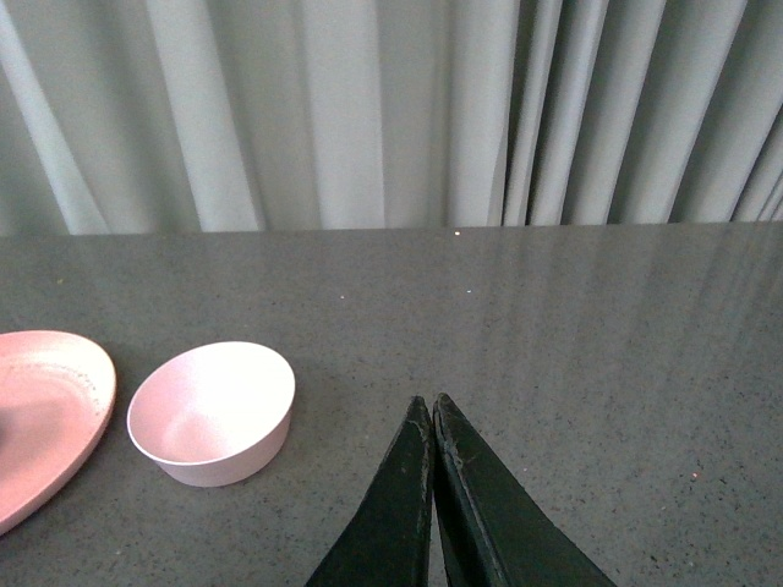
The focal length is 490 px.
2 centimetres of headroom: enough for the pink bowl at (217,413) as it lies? Nope
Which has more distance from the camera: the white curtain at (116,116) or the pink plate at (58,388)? The white curtain
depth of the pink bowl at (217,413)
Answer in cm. 39.1 centimetres
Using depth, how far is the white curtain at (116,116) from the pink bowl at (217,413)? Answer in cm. 43.8 centimetres
